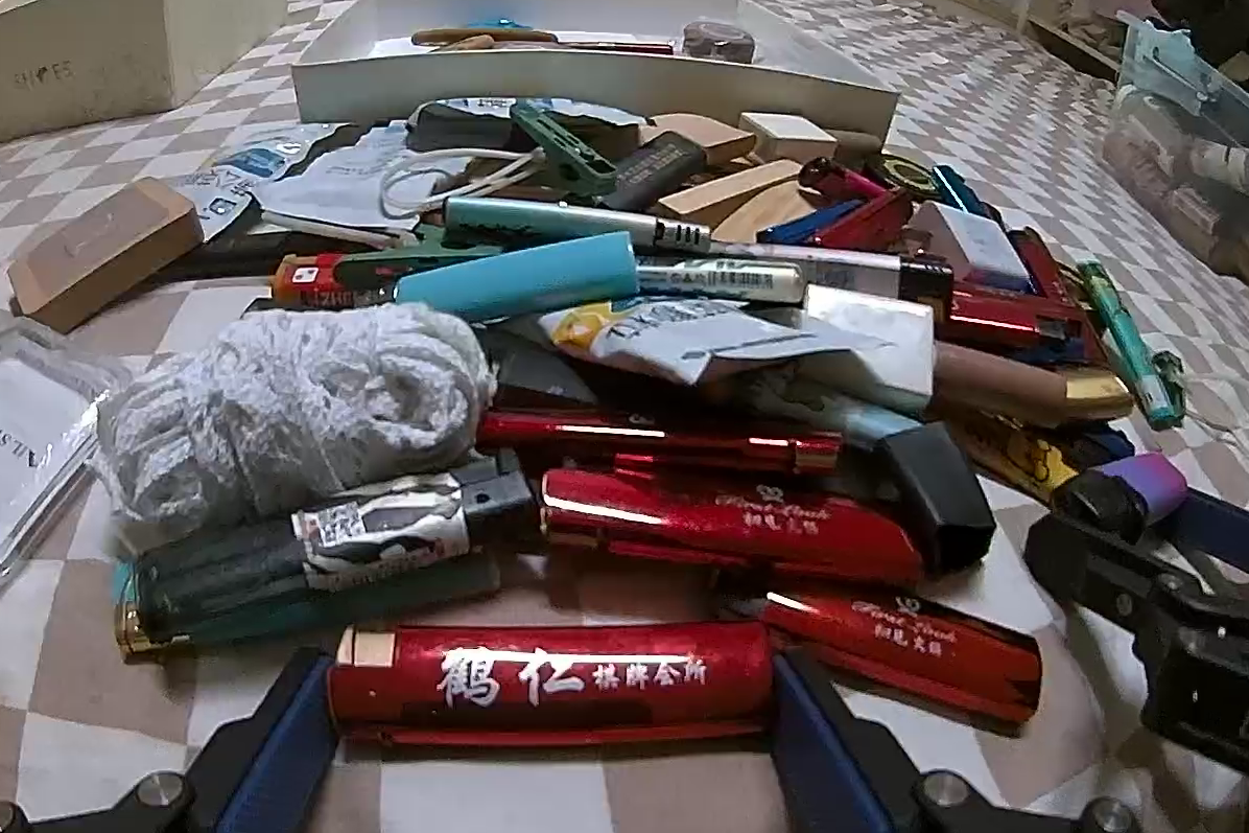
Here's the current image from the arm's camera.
If this were one lens of a stereo pair, which would show the larger disparity between left and right images: the wooden block seen at x=706, y=205 or the red lighter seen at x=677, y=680?
Answer: the red lighter
Suppose a depth sensor's output is colored so far things are bright and near things are dark. Which of the wooden block seen at x=706, y=205 or the red lighter shows up darker?
Answer: the red lighter
Imagine arms parked at each side of the frame. Which arm, right or left, would need to stretch more to reach the white shallow tray seen at x=357, y=72?
Answer: right
If fog creeps into the image from the bottom edge, which of the red lighter or the wooden block seen at x=706, y=205 is swallowed first?
Answer: the red lighter
